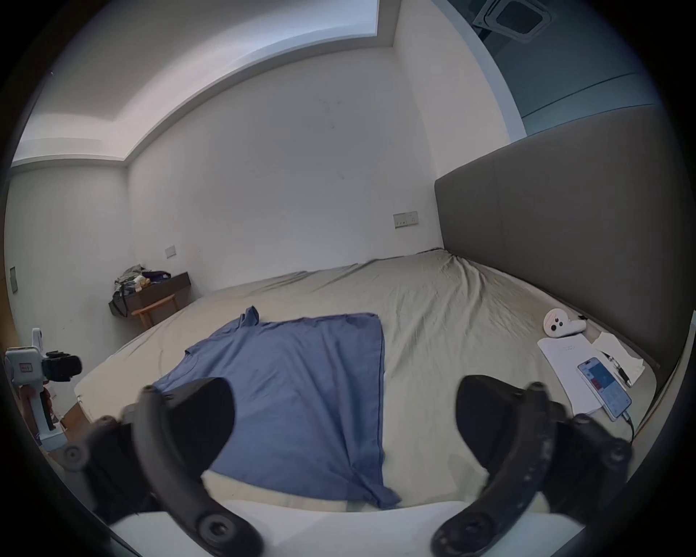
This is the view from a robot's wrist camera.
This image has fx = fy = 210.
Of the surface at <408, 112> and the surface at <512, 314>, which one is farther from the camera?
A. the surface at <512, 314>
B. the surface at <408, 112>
B
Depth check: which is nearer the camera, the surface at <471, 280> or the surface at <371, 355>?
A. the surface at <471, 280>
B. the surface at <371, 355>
B
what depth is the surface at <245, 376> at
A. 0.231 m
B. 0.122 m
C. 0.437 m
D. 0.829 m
C
